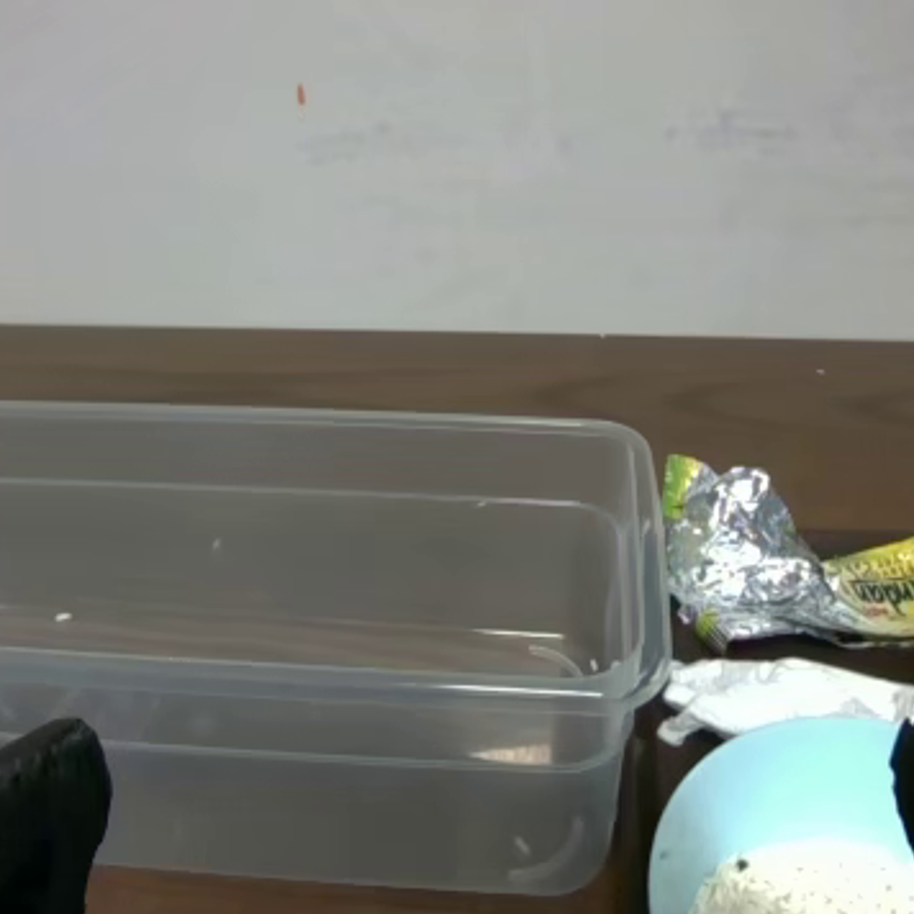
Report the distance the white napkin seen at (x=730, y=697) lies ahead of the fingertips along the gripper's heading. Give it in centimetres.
14.5 centimetres
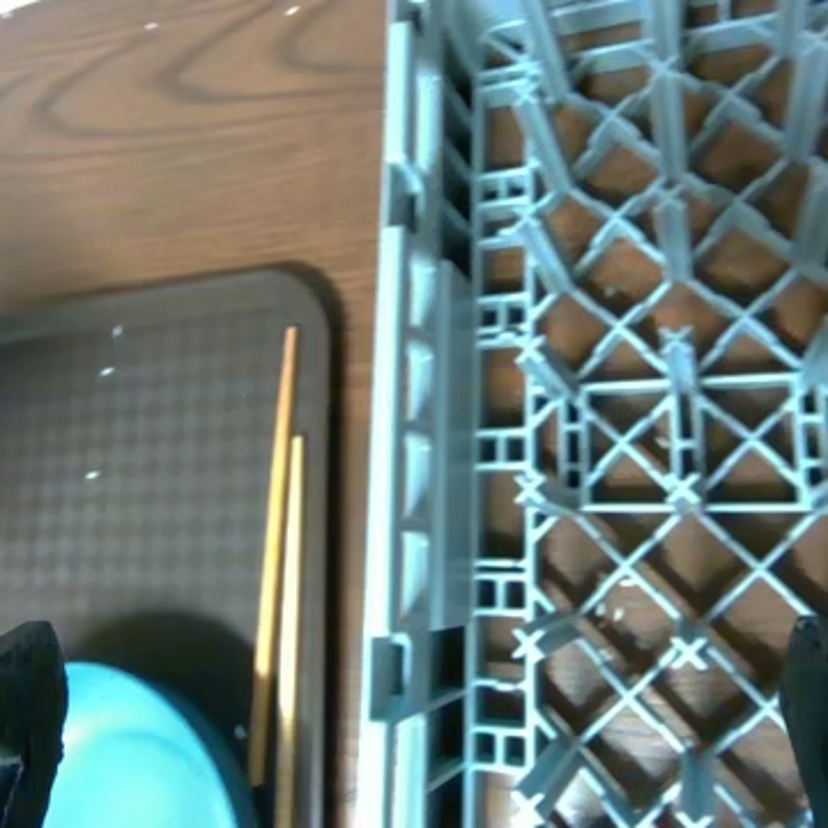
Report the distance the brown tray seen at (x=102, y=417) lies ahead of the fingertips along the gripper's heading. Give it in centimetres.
34.1 centimetres
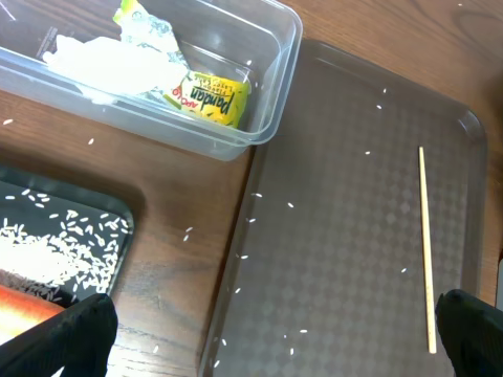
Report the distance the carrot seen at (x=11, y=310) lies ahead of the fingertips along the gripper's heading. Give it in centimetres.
11.2 centimetres
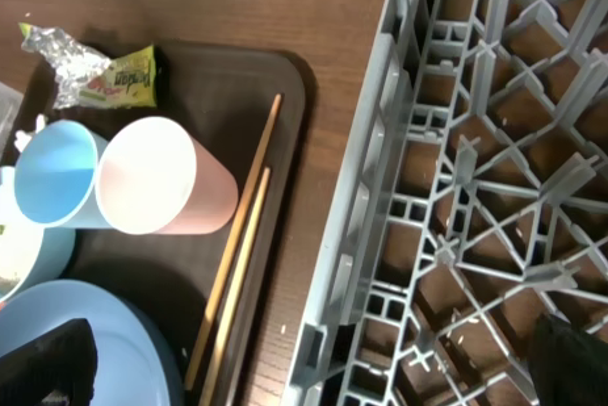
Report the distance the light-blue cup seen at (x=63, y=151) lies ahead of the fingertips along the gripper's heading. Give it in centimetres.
22.9 centimetres
